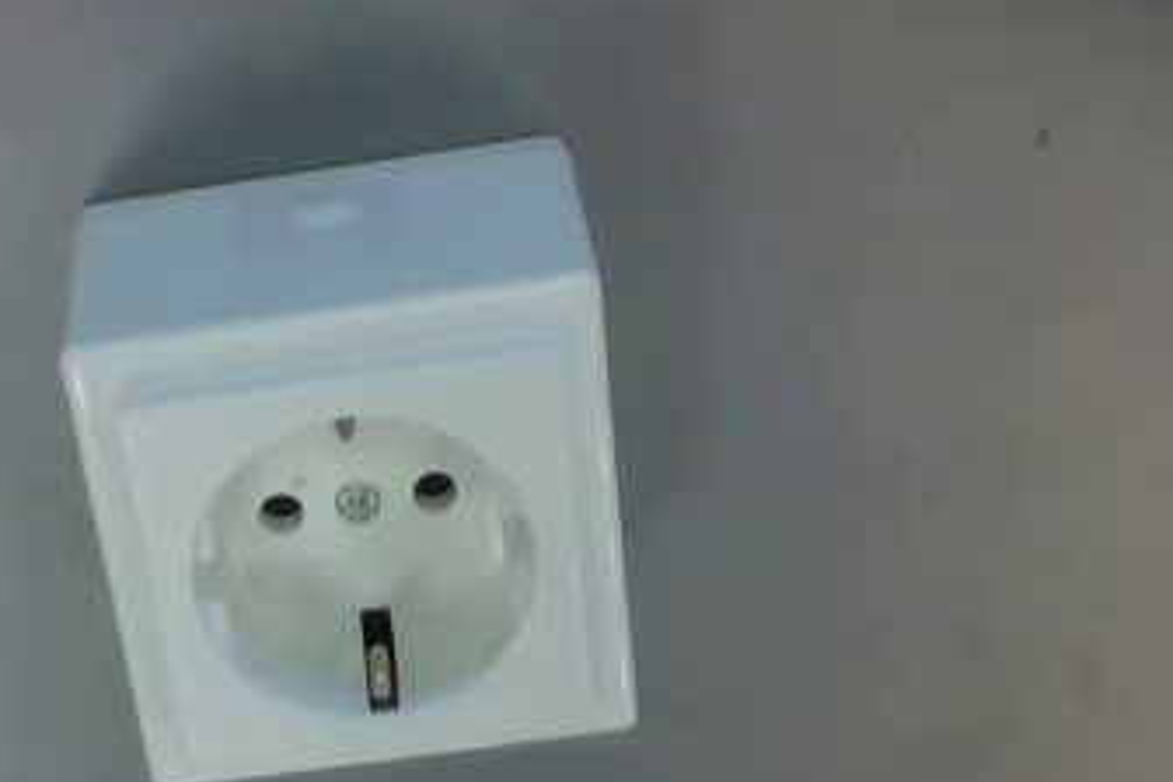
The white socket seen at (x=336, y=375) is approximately 5.9 centimeters in width.
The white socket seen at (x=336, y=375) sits 23.4 centimeters from the camera.
